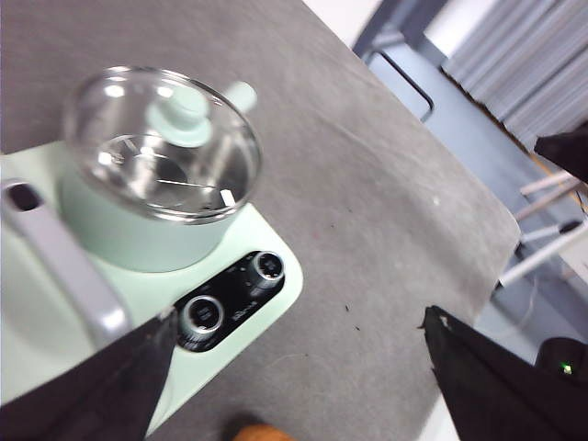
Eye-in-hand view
lens-to-spot at (166, 82) distance	37.1 cm
the spot at (392, 424) range from camera	46.3 cm
camera-to-spot at (56, 46) distance	52.9 cm
the spot at (175, 256) depth from viewpoint	35.4 cm
the spot at (267, 62) camera range	74.7 cm
closer one (the spot at (77, 302), the spot at (278, 216))	the spot at (77, 302)
